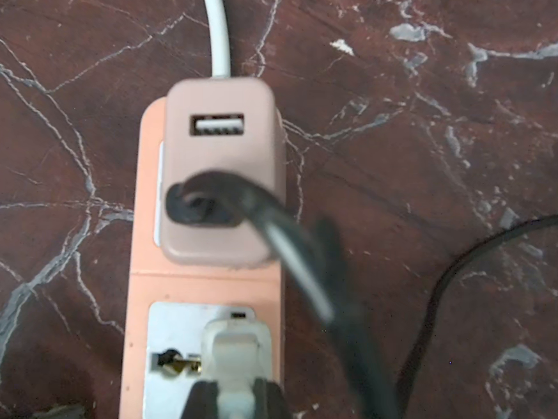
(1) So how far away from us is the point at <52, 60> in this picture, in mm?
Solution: 179 mm
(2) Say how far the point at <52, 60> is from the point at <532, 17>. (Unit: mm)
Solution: 200 mm
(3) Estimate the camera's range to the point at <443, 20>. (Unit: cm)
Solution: 17.3 cm
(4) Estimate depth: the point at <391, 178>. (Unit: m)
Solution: 0.168 m
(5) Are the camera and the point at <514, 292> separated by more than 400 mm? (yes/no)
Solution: No
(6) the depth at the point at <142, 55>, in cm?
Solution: 17.7 cm
